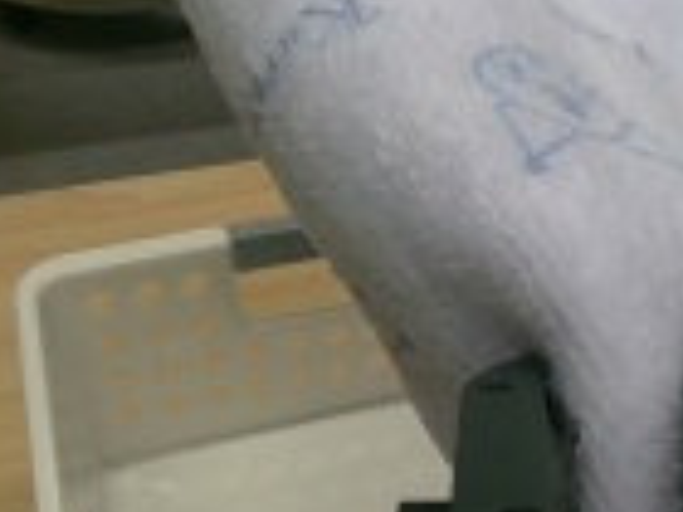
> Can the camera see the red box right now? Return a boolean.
false
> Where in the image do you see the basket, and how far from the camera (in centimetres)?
column 119, row 353, 36.1 centimeters
